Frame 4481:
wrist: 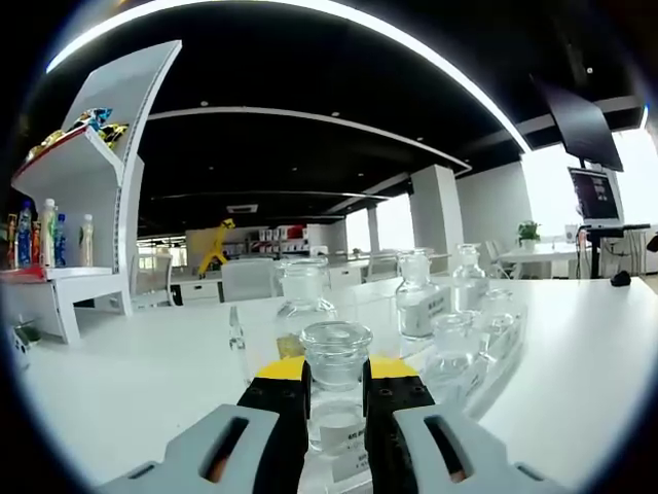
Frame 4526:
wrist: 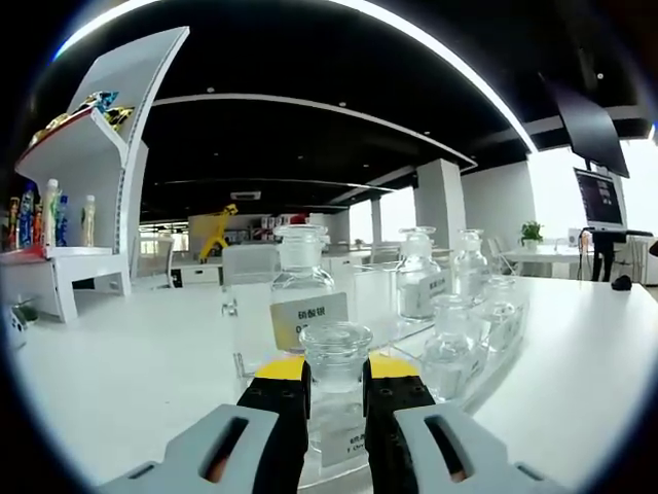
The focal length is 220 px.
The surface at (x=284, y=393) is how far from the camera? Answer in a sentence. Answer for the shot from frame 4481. It's roughly 0.07 metres from the lens.
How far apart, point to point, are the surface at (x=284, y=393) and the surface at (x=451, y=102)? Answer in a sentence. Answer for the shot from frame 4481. It's about 3.44 metres.
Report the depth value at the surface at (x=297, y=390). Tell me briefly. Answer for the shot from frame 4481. 0.07 metres, roughly.
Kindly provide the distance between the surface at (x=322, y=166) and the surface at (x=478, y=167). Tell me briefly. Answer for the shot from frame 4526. Around 3.69 metres, point to point.
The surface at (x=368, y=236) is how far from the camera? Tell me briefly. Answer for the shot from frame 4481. Estimated at 5.27 metres.
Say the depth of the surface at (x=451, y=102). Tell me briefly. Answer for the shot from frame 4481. Looks like 2.21 metres.
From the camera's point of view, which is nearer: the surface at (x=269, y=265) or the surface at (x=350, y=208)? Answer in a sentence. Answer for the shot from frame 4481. The surface at (x=269, y=265) is in front.
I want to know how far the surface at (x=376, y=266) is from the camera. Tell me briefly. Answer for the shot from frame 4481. Close to 2.63 metres.
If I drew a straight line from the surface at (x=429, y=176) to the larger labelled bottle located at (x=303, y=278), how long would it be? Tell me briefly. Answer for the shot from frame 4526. Roughly 4.73 metres in a straight line.
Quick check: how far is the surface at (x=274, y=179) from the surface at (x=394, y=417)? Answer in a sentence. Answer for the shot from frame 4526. I'd say 5.18 metres.
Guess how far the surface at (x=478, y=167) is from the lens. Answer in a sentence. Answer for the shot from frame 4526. I'd say 4.05 metres.
